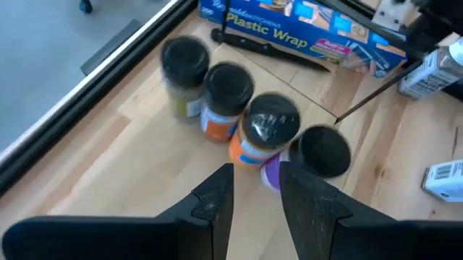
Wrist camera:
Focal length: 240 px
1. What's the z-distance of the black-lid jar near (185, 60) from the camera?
around 19.9 cm
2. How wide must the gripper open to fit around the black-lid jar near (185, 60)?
around 3.5 cm
